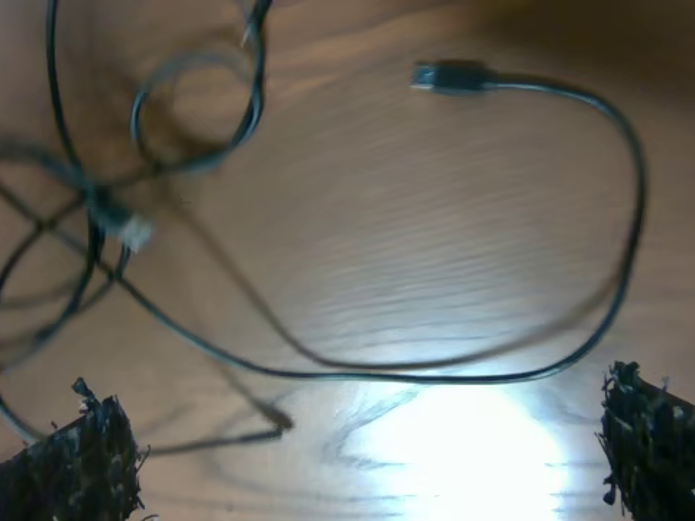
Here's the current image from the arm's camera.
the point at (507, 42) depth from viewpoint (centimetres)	24.5
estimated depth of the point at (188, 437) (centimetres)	33.7
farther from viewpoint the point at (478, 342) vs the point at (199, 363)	point at (199, 363)
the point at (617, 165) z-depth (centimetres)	23.6
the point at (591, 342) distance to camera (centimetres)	25.0
